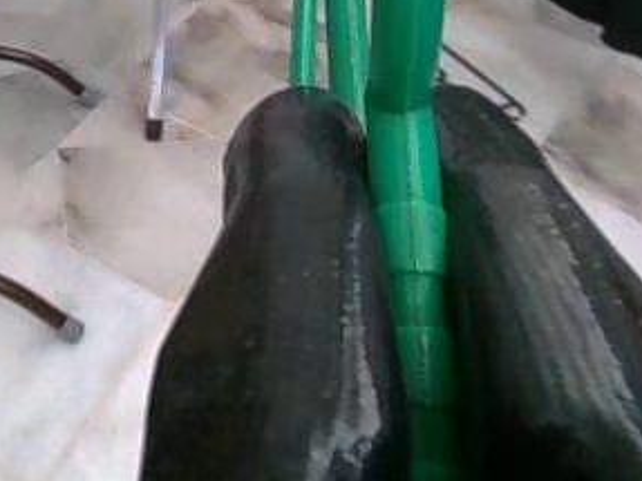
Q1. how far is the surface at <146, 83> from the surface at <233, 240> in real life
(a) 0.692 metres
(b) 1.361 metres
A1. (b) 1.361 metres

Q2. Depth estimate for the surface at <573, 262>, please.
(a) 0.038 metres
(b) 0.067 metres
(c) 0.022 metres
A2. (b) 0.067 metres

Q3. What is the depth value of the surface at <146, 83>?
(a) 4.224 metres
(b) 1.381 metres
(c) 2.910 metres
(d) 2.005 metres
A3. (b) 1.381 metres

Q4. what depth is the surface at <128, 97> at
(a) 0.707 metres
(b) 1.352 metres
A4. (b) 1.352 metres

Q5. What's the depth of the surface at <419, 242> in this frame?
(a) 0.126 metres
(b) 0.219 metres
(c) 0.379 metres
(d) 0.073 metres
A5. (d) 0.073 metres

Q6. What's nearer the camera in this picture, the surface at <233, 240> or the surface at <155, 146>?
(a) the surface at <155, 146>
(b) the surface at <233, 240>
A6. (b) the surface at <233, 240>

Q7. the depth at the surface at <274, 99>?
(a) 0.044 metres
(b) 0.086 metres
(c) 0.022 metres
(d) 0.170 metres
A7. (b) 0.086 metres

